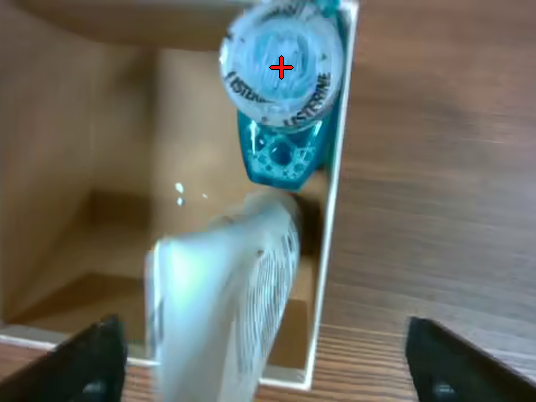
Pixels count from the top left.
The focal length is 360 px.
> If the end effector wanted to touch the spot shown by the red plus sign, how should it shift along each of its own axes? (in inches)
0.1 in to the right, 2.4 in up and 1.7 in forward
